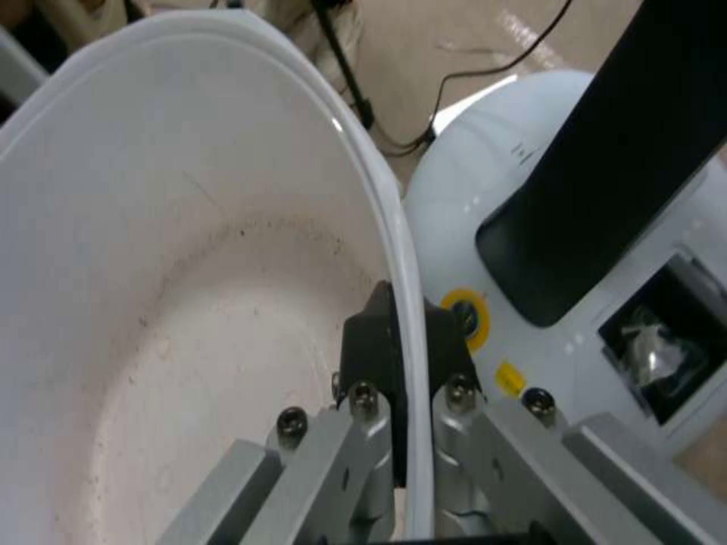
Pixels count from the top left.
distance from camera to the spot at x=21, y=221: 18 cm.
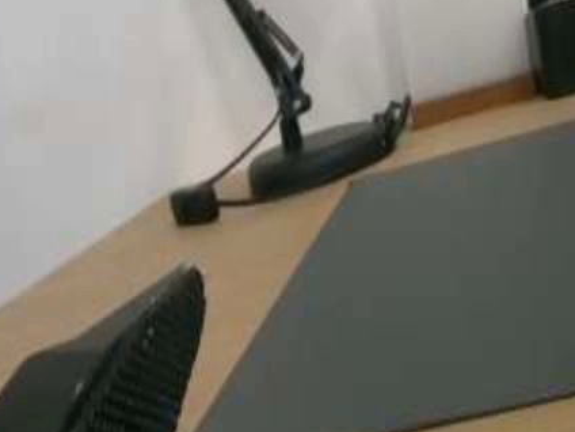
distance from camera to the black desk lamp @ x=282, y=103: 73 cm.
